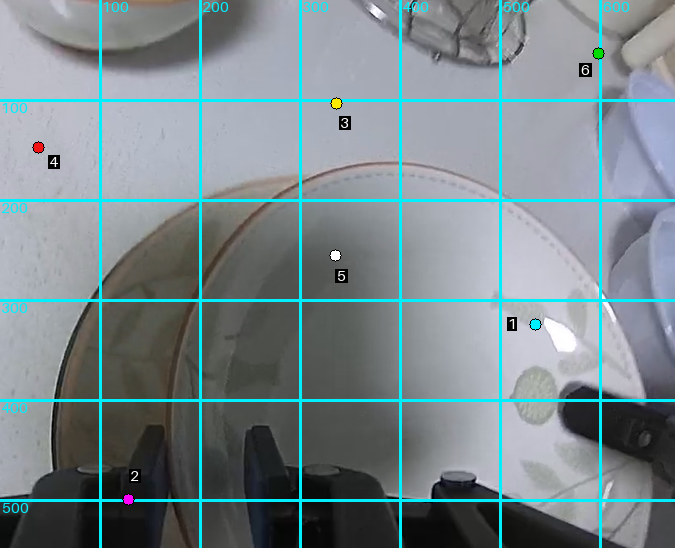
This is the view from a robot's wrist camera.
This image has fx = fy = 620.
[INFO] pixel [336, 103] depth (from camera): 305 millimetres
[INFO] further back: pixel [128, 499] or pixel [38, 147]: Pixel [38, 147]
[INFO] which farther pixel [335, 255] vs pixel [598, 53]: Pixel [598, 53]
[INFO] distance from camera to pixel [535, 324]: 227 millimetres
